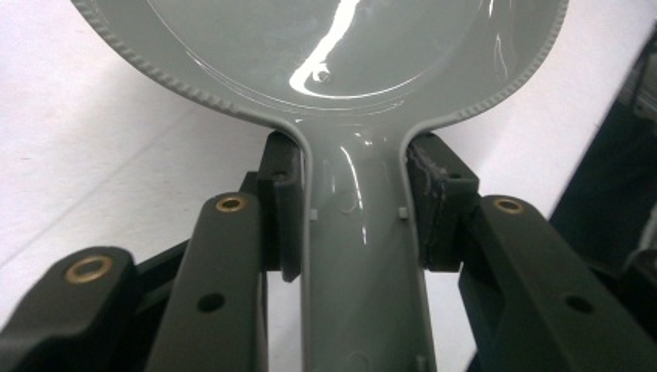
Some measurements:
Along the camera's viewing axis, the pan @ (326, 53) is 0.126 m out.
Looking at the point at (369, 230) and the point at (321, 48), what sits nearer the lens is the point at (369, 230).
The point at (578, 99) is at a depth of 0.234 m.
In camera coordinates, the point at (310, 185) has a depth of 0.094 m.
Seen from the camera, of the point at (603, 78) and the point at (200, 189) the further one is the point at (603, 78).
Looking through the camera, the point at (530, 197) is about 0.203 m away.
